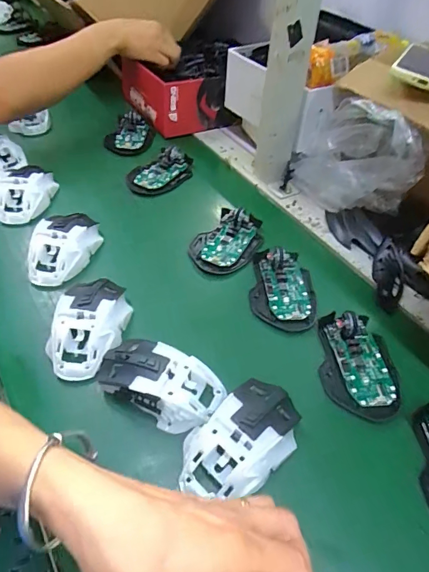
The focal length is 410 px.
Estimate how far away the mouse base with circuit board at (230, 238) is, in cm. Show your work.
Edge pixels: (253, 215), (201, 271)
Real size ≈ 9.6 cm
Size in the image = √((253 − 201)² + (271 − 215)²) = 76 px
Depth = focal length × real size / size in the image = 410 × 9.6 / 76 = 51.8 cm
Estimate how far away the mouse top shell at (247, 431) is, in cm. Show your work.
Edge pixels: (183, 492), (285, 390)
Real size ≈ 11.6 cm
Size in the image = √((285 − 183)² + (492 − 390)²) = 144 px
Depth = focal length × real size / size in the image = 410 × 11.6 / 144 = 33.0 cm
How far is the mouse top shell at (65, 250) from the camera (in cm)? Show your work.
Edge pixels: (29, 242), (103, 242)
Real size ≈ 8.8 cm
Size in the image = 103 − 29 = 74 px
Depth = focal length × real size / size in the image = 410 × 8.8 / 74 = 48.8 cm
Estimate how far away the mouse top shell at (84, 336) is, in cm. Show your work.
Edge pixels: (106, 279), (66, 381)
Real size ≈ 11.0 cm
Size in the image = √((106 − 66)² + (381 − 279)²) = 110 px
Depth = focal length × real size / size in the image = 410 × 11.0 / 110 = 41.0 cm
